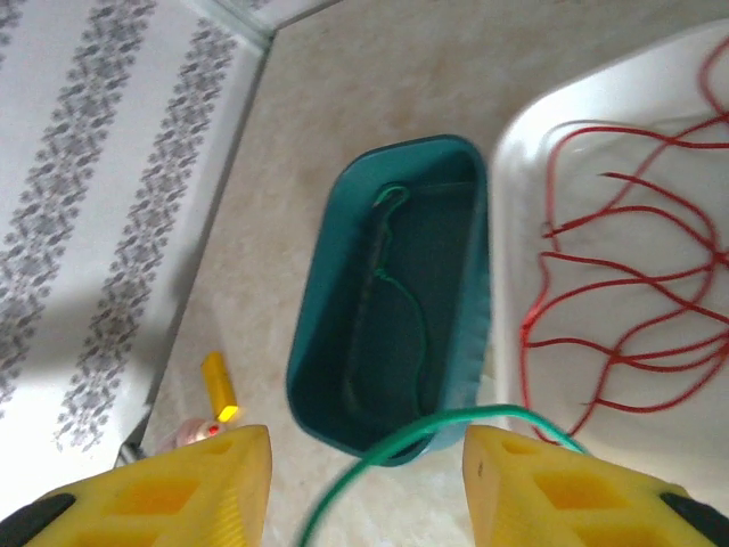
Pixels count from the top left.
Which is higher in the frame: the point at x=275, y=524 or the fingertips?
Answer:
The fingertips
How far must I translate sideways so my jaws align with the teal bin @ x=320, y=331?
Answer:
3.9 centimeters left
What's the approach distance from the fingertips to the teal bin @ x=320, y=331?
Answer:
Around 27.6 centimeters
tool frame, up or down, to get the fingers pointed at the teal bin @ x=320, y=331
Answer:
Down
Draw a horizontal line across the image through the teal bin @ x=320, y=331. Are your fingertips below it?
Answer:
Yes
